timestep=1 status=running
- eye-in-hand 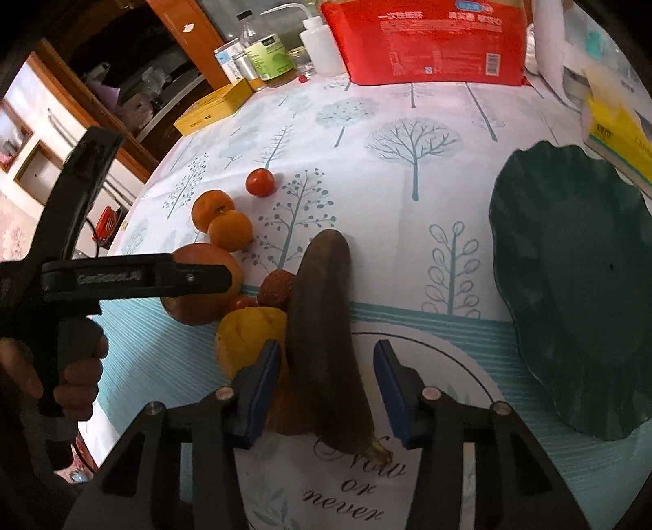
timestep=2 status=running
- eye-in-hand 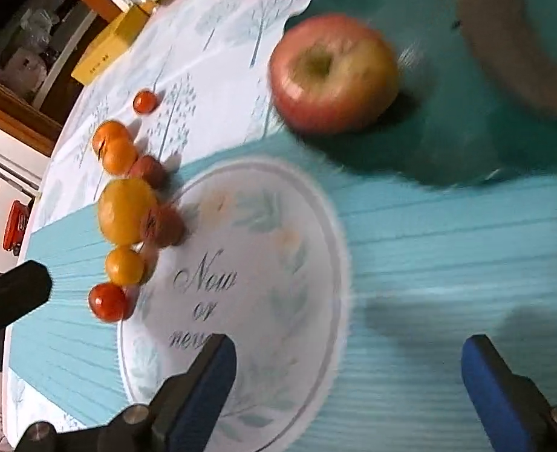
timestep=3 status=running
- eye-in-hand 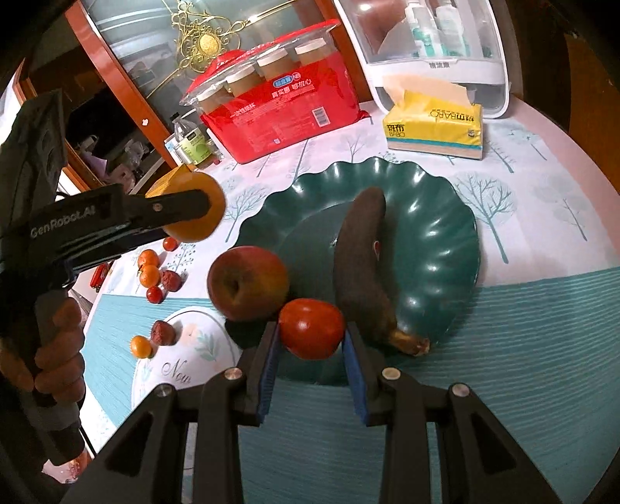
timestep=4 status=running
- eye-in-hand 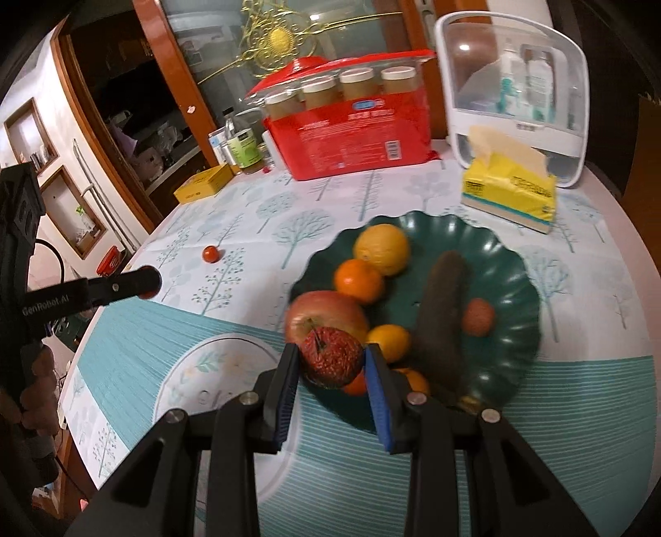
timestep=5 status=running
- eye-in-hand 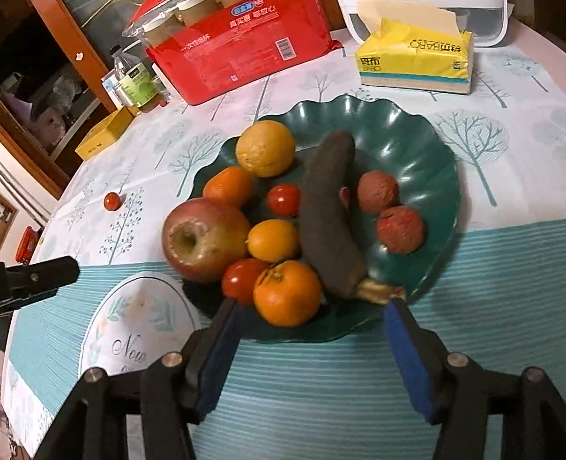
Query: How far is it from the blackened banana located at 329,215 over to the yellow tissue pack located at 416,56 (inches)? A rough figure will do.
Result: 9
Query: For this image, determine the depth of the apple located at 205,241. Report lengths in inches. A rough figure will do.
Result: 7
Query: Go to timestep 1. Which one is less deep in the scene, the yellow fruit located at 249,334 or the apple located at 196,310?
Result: yellow fruit
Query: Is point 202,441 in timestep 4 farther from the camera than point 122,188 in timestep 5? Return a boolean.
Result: false
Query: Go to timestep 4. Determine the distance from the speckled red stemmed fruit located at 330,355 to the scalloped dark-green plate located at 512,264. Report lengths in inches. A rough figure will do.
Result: 8
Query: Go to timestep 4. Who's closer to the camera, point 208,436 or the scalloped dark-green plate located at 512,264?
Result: point 208,436
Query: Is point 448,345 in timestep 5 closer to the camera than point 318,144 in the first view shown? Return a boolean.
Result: true
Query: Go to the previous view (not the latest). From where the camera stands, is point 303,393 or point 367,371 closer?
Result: point 367,371
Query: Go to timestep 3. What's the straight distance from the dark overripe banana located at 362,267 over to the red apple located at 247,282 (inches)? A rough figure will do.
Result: 3
